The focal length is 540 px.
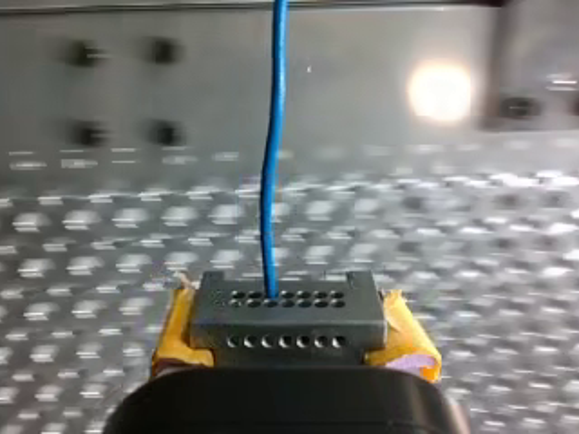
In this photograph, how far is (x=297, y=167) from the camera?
8.91 inches

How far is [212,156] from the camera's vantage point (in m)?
0.222

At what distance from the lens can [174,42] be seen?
0.209 metres

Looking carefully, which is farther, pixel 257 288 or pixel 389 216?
pixel 389 216

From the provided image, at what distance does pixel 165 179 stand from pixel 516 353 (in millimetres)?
181

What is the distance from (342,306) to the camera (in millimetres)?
121

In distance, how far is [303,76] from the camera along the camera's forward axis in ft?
0.710

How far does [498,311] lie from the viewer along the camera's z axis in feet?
0.828

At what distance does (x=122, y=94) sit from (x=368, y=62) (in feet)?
0.319

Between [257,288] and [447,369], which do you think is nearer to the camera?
[257,288]

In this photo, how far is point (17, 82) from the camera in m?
0.209

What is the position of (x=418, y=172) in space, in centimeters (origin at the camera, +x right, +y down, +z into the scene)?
(5.4, -1.9, 23.1)

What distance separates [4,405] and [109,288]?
0.251ft

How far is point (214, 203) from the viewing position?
22.8 centimetres

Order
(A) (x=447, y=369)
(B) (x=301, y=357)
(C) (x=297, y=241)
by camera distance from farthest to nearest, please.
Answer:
(A) (x=447, y=369), (C) (x=297, y=241), (B) (x=301, y=357)

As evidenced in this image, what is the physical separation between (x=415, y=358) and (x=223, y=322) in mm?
42

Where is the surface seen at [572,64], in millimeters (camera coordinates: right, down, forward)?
(111, -60, 219)

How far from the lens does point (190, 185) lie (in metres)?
0.225

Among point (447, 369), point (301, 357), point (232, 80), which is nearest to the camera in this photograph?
point (301, 357)

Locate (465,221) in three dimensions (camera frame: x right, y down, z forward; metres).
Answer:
(0.077, 0.002, 0.239)

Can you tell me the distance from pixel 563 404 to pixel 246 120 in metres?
0.207

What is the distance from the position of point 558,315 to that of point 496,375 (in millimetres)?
40
